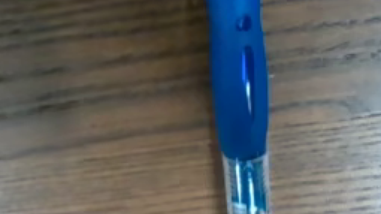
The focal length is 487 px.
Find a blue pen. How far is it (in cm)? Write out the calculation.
Location: (238, 112)
Endpoints: (216, 121), (268, 116)
Size in pixels = √((268 - 216)² + (121 - 116)²) = 52 px
Real size ≈ 1.1 cm
Depth = focal length × real size / size in pixels = 487 × 1.1 / 52 = 10.3 cm
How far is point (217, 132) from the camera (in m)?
0.117
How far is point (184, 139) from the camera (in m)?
0.118
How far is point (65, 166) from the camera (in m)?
0.122
